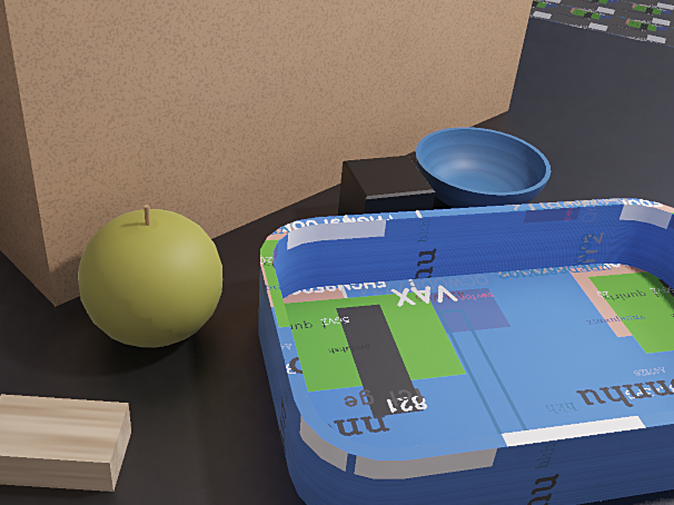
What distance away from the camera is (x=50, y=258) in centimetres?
40.5

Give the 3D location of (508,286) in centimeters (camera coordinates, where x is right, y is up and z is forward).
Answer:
(9.9, -1.9, 46.1)

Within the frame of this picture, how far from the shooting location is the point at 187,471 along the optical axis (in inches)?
13.55

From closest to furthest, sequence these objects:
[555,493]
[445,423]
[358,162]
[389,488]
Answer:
[389,488]
[555,493]
[445,423]
[358,162]

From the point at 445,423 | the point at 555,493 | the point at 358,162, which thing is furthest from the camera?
the point at 358,162

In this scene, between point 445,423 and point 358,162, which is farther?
point 358,162

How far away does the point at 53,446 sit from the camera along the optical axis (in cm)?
32.7

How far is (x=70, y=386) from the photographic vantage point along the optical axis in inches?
14.88

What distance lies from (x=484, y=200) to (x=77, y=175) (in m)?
0.240

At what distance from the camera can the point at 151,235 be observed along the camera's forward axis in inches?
14.66

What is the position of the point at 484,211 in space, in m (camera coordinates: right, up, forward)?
(0.082, 0.022, 0.444)

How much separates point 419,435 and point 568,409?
77 mm

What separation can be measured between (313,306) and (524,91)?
0.353 m

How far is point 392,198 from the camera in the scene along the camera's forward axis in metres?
0.458

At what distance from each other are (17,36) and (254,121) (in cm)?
15.1

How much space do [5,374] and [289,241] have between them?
151mm

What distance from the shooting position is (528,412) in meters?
0.383

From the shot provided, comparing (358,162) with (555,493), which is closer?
(555,493)

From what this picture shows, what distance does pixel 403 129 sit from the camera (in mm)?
567

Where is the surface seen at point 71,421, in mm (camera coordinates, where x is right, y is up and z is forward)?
(-111, -71, 338)

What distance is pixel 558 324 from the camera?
438mm

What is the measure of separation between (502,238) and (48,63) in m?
0.255
